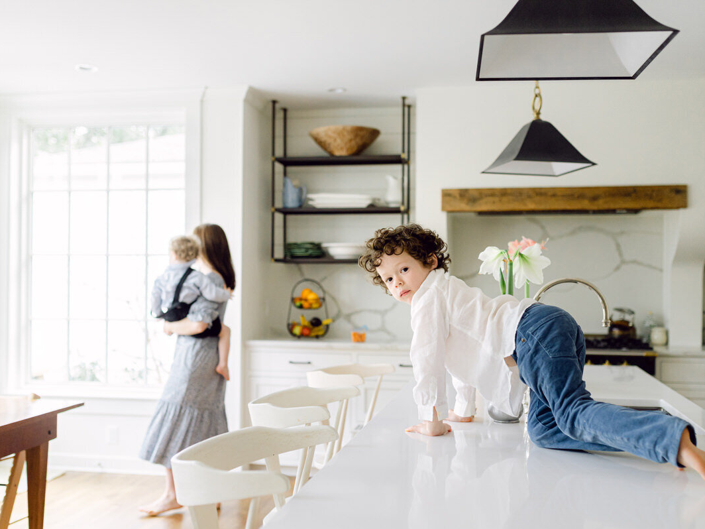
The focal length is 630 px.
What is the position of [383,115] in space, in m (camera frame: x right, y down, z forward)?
(0.22, -1.05, 4.45)

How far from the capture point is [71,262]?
4.25 m

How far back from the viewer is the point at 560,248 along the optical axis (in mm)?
4204

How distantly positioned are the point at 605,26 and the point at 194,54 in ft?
8.93

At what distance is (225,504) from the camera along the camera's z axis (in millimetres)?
3439

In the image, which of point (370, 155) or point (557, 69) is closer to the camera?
point (557, 69)

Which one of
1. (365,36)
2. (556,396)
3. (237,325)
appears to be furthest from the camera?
(237,325)

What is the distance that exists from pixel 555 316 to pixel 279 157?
10.3ft

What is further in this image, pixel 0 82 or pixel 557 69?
pixel 0 82

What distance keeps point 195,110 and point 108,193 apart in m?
0.83

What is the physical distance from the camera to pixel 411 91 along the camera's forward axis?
4049mm

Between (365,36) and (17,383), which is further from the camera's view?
(17,383)

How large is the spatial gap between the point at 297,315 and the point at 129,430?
1.33 m

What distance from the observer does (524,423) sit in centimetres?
161

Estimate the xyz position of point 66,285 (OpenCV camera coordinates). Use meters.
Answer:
(-1.92, 0.14, 4.25)

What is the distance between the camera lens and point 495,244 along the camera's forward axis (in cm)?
430

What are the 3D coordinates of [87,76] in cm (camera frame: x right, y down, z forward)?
(-159, -113, 379)

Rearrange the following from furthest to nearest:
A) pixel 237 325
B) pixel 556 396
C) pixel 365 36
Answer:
pixel 237 325
pixel 365 36
pixel 556 396

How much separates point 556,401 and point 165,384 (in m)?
2.40

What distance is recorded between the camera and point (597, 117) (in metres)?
3.78

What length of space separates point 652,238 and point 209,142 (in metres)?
2.92

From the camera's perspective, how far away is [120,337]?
4.20 m

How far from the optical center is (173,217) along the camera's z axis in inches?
165
